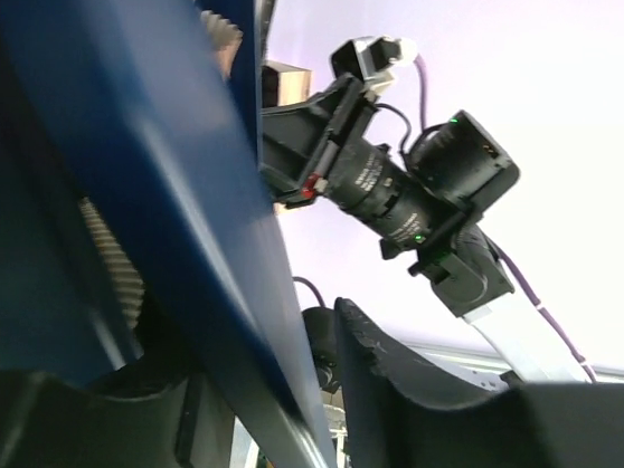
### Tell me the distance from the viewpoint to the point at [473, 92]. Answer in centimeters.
62.8cm

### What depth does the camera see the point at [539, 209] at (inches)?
27.9in

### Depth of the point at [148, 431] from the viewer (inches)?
1.9in

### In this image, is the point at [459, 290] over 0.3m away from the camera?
Yes

